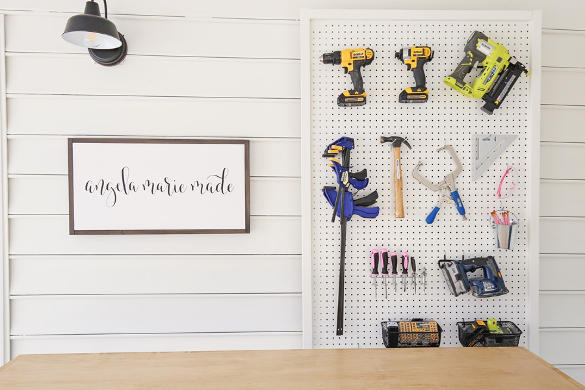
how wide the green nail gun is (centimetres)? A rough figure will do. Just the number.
31
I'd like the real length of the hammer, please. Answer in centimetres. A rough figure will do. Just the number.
32
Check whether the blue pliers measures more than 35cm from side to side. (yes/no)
No.
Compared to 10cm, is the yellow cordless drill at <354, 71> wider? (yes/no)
Yes.
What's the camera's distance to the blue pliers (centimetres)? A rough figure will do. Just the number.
159
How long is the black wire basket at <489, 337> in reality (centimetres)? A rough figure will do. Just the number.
23
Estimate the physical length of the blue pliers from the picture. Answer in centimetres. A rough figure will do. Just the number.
30
